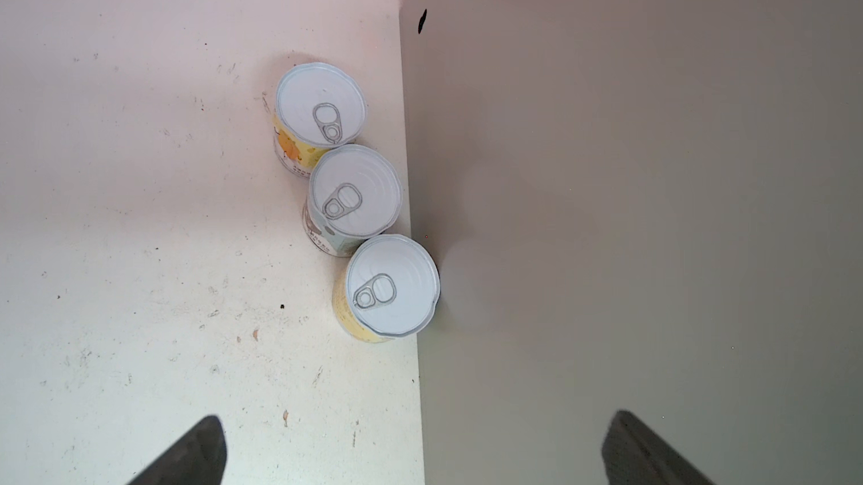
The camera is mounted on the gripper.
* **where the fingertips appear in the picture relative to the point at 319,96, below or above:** below
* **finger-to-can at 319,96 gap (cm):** 28
